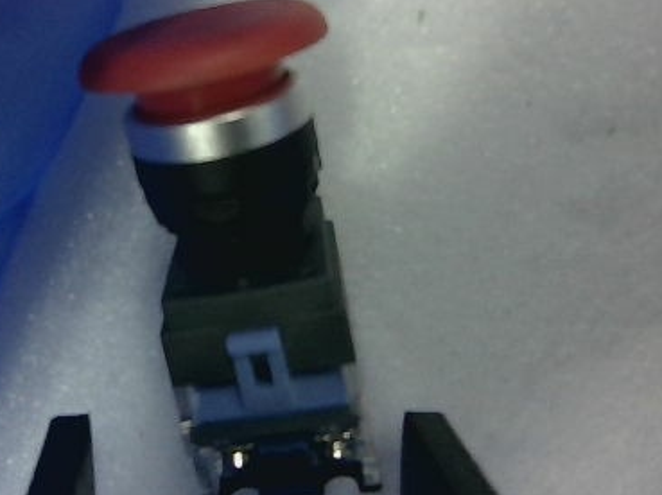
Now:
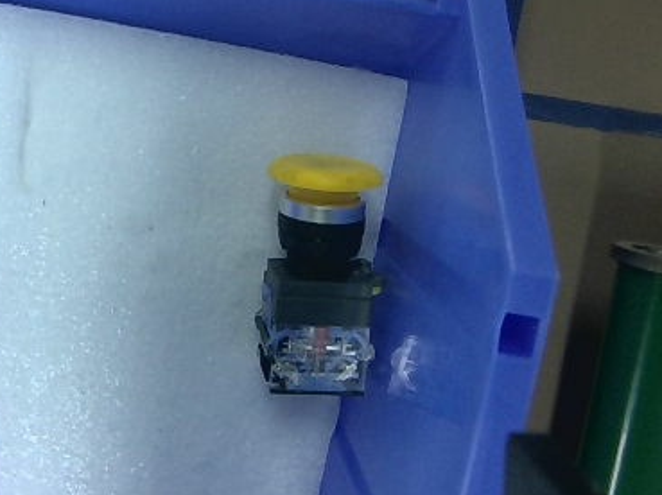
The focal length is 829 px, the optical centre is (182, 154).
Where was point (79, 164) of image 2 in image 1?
out of view
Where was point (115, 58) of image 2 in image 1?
out of view
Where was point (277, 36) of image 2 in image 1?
out of view
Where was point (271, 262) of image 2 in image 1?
out of view
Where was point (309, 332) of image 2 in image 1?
out of view
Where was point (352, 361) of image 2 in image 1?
out of view
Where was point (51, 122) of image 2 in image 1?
out of view
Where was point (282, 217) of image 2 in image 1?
out of view
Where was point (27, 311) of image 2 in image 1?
hidden
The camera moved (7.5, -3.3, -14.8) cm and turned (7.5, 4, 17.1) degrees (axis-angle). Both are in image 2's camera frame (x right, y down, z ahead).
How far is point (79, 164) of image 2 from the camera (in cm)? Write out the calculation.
In image 1: out of view, so can't triangulate
Depth ~ 29.8 cm
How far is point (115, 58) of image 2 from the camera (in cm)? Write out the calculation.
In image 1: out of view, so can't triangulate
Depth ~ 29.4 cm
